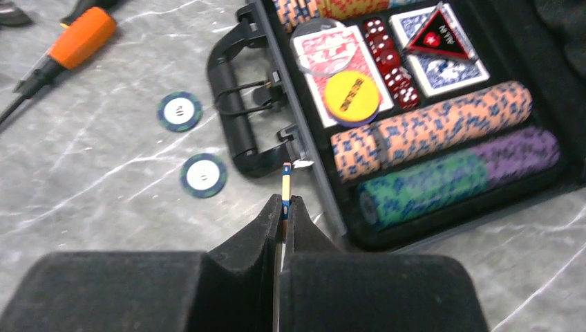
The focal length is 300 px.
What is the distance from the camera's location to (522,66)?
10.25 inches

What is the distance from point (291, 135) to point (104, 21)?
213 mm

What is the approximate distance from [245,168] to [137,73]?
14.8 centimetres

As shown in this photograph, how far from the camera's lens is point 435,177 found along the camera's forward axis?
229 mm

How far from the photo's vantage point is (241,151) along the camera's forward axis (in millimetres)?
251

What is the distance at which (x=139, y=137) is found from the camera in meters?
0.270

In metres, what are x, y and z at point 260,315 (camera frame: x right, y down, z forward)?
(-0.008, 0.031, 0.062)

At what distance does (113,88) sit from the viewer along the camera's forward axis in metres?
0.282

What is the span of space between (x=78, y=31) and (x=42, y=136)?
0.329ft

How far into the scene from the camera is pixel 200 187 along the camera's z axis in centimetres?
26.0

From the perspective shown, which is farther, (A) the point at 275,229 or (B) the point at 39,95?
(B) the point at 39,95

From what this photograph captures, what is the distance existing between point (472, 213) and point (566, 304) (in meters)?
0.129

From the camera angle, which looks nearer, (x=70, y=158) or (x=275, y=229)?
(x=275, y=229)

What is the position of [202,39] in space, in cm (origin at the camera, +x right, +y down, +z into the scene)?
(-9.7, -12.6, 30.2)

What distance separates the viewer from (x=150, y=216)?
0.829ft

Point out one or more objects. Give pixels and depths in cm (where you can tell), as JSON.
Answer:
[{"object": "orange-handled screwdriver", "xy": [79, 38], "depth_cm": 27.0}, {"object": "red deck", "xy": [373, 68], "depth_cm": 27.4}, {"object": "orange-and-blue chip", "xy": [285, 187]}, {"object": "yellow button", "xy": [351, 95], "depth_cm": 25.6}, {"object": "handle", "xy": [235, 124], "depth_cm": 25.7}, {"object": "red triangle", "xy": [435, 38], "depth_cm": 27.8}]

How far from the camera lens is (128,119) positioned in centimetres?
27.5

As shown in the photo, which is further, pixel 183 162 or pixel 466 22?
pixel 466 22
